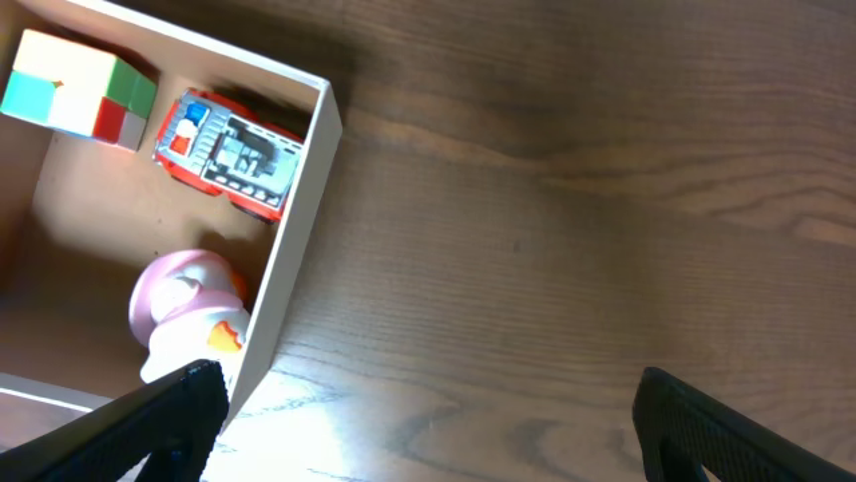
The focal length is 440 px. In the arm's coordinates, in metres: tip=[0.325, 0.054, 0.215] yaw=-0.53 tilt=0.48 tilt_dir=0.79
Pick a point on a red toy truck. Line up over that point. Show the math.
Red toy truck: pixel (233, 155)
Going straight down, the gripper lands at: (385, 296)
Offset right in the picture ≈ -0.089 m
Offset up in the picture ≈ 0.087 m
Picture right, in the arm's axes = (cos(yaw), sin(yaw)) = (cos(-0.53), sin(-0.53)) = (0.863, -0.506)
Picture up, in the arm's axes = (-sin(yaw), cos(yaw)) = (0.506, 0.863)
Move = offset right × picture right + offset up × picture up = -0.089 × (0.863, -0.506) + 0.087 × (0.506, 0.863) = (-0.033, 0.120) m
Goal = tip + move = (0.325, 0.054) + (-0.033, 0.120) = (0.292, 0.174) m
Distance to move = √((-0.033)² + 0.120²) = 0.124 m
Lined up before the move (within 0.02 m)? 0.124 ≥ 0.02, so no
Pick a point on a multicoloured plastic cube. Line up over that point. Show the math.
Multicoloured plastic cube: pixel (78, 93)
Going straight down, the gripper lands at: (385, 296)
Offset right in the picture ≈ -0.177 m
Offset up in the picture ≈ 0.121 m
Picture right, in the arm's axes = (cos(yaw), sin(yaw)) = (cos(-0.53), sin(-0.53)) = (0.863, -0.506)
Picture up, in the arm's axes = (-sin(yaw), cos(yaw)) = (0.506, 0.863)
Move = offset right × picture right + offset up × picture up = -0.177 × (0.863, -0.506) + 0.121 × (0.506, 0.863) = (-0.092, 0.194) m
Goal = tip + move = (0.325, 0.054) + (-0.092, 0.194) = (0.233, 0.248) m
Distance to move = √((-0.092)² + 0.194²) = 0.215 m
Lined up before the move (within 0.02 m)? 0.215 ≥ 0.02, so no
